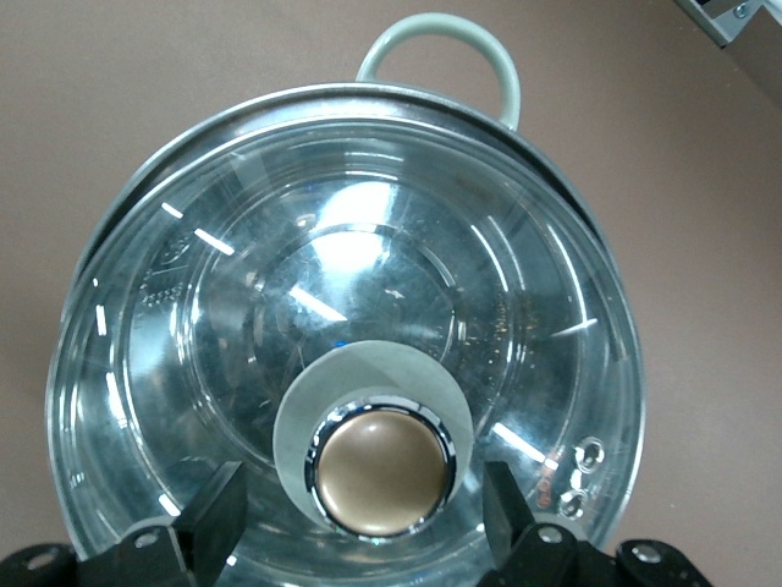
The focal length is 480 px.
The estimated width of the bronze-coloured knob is 39mm.
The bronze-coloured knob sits 134mm from the camera.
